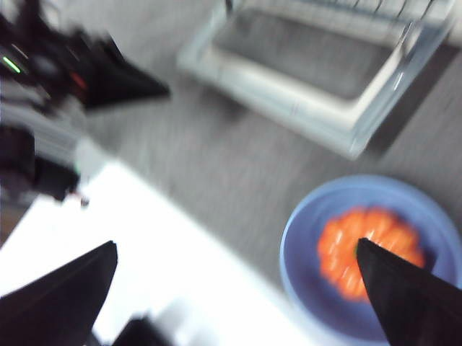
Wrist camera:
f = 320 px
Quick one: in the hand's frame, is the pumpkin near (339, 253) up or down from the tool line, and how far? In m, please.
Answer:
It's 0.09 meters down in the gripper's frame.
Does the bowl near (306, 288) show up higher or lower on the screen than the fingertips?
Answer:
The bowl near (306, 288) is lower in the image.
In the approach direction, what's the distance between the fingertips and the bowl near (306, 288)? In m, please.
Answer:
Roughly 0.13 meters ahead of the tips.
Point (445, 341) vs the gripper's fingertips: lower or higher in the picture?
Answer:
In the picture, point (445, 341) appears lower than the gripper's fingertips.
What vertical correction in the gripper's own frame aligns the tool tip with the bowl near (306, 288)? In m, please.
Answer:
It's 0.13 meters down in the gripper's frame.
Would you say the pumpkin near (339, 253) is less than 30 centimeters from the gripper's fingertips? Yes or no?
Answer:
Yes
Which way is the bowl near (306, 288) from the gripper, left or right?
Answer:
My answer: right.
